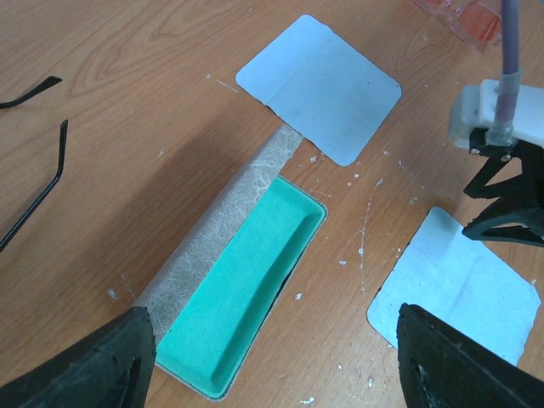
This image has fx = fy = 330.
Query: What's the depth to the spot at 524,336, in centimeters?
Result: 29.8
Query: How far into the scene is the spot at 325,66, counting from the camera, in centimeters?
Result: 34.9
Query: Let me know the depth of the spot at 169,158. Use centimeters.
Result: 27.3
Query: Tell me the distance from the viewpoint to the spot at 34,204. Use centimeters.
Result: 22.5
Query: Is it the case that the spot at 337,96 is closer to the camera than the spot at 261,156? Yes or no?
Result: No.
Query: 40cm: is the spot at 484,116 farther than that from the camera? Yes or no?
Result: No.
